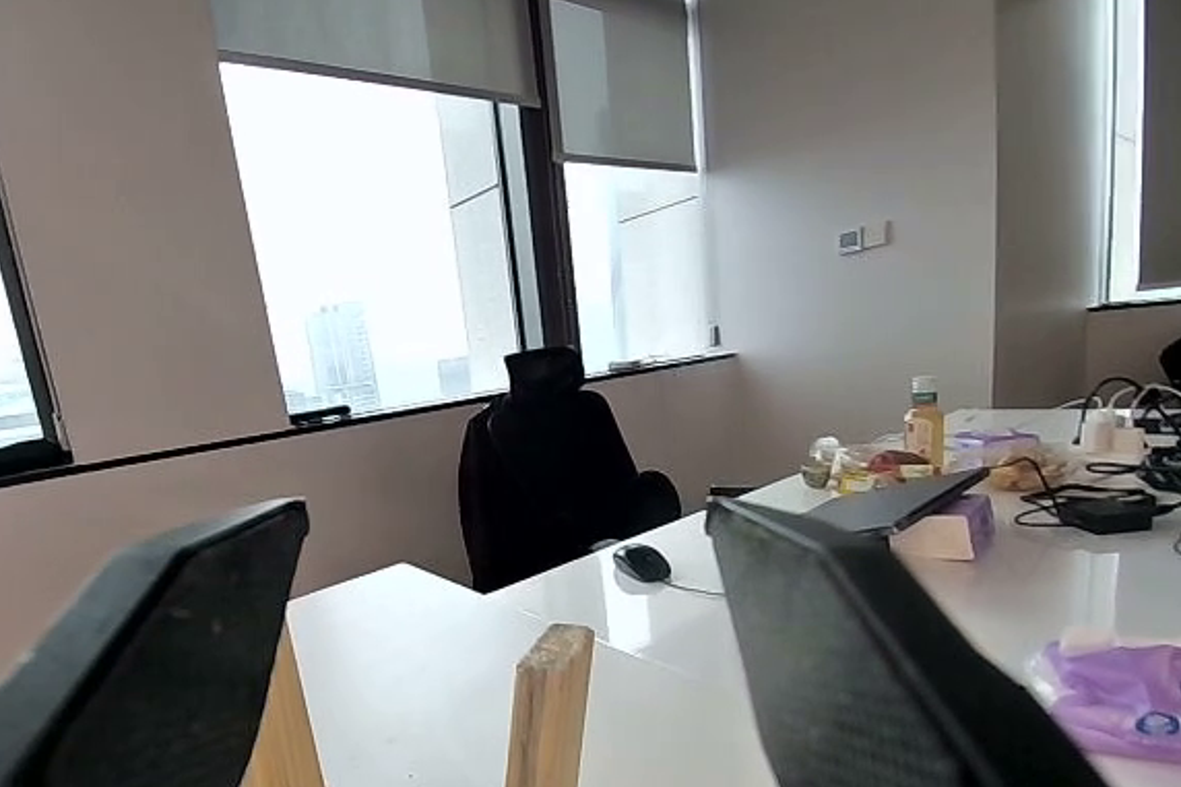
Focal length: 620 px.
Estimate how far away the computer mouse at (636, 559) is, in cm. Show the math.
True size ≈ 8.8 cm
Edge pixels: (615, 549), (667, 575)
Size in pixels = sqrt((667 - 615)^2 + (575 - 549)^2) = 58 px
Distance from the camera = focal length * true size / size in pixels = 620 * 8.8 / 58 = 94.1 cm
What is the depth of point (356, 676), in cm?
71.0
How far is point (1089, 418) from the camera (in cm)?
113.6
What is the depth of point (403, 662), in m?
0.73
